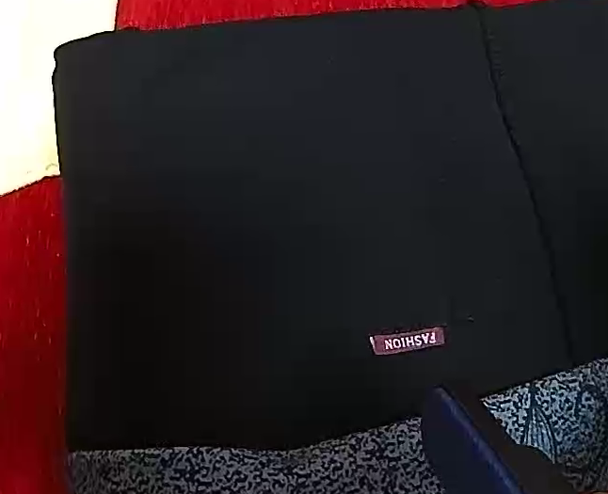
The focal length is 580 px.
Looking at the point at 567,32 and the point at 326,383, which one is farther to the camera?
the point at 567,32

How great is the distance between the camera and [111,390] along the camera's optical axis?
15.0 centimetres

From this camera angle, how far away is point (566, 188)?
18.6 cm

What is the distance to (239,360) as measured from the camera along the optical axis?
158 mm

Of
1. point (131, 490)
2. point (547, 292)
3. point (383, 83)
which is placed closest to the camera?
point (131, 490)

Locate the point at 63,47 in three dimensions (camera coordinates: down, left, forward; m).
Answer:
(-0.083, 0.098, 0.216)

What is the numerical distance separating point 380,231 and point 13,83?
0.219 meters

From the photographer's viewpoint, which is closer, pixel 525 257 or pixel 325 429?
pixel 325 429

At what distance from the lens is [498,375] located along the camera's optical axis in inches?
6.28

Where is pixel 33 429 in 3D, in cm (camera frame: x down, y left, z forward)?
(7.3, 10.2, 20.0)

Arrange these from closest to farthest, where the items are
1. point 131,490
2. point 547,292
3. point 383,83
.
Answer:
point 131,490, point 547,292, point 383,83

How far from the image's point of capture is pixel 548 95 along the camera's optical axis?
0.655 ft

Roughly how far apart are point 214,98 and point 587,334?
5.85 inches

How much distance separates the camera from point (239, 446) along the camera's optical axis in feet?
0.478

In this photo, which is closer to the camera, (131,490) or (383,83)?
(131,490)

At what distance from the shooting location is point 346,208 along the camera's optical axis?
0.181 meters

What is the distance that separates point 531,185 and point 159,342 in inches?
5.10

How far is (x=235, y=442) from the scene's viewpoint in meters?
0.146

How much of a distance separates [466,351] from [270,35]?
133mm

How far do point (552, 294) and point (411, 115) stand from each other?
0.249 ft

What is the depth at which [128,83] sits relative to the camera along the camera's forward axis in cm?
20.2

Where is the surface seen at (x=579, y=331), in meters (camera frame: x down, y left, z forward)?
(0.027, -0.087, 0.166)

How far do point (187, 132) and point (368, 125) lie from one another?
0.202ft
